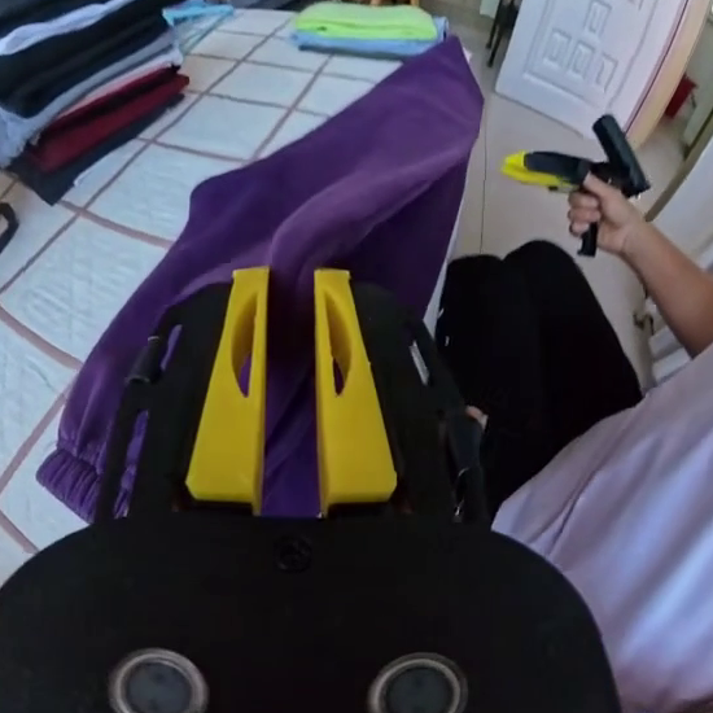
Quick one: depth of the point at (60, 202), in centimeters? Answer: Approximately 44.4 cm.
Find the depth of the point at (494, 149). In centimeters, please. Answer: Approximately 196.1 cm.
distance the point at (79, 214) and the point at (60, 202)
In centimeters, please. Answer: Approximately 6.4 cm.
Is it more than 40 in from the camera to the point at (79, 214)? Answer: No.
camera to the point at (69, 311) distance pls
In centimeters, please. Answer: Approximately 38.2 cm.
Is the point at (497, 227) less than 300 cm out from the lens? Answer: Yes.
